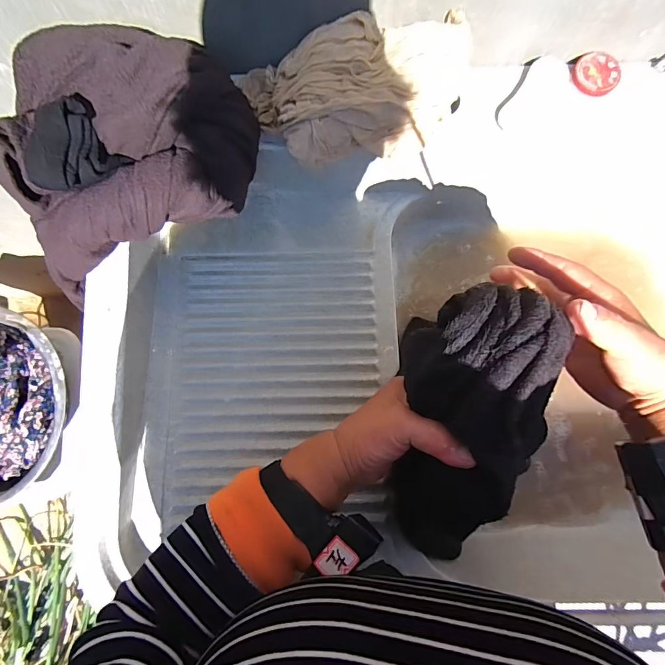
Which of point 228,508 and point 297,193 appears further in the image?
point 297,193

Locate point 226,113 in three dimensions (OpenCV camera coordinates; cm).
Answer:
(-9.4, -19.0, 35.2)

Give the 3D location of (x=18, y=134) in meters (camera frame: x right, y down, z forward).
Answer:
(-0.254, -0.160, 0.311)

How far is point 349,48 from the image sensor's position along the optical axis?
0.368 meters

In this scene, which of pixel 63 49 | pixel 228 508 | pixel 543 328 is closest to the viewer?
pixel 543 328

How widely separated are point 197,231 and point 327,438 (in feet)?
1.048

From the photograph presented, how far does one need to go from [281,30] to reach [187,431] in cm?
40.5

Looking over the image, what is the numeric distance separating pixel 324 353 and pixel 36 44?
0.374m

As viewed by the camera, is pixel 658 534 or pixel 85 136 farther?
pixel 85 136

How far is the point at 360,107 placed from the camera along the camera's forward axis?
36.4 centimetres

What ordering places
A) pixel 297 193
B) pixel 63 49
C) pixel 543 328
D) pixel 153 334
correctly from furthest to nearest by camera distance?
pixel 297 193
pixel 153 334
pixel 63 49
pixel 543 328

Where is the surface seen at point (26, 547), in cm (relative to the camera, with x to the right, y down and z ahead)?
(-87.3, 61.3, 103.6)

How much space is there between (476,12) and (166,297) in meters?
0.415

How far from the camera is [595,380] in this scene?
1.099 ft

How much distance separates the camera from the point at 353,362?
450 millimetres

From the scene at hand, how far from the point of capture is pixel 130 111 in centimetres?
31.3

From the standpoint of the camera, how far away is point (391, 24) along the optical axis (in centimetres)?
38.8

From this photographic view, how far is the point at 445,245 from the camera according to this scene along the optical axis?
0.592 m

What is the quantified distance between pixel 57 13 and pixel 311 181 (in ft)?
0.935

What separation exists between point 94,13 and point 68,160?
0.150 m

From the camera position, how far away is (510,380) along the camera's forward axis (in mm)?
237

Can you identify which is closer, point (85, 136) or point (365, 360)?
point (85, 136)

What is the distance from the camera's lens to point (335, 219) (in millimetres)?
513
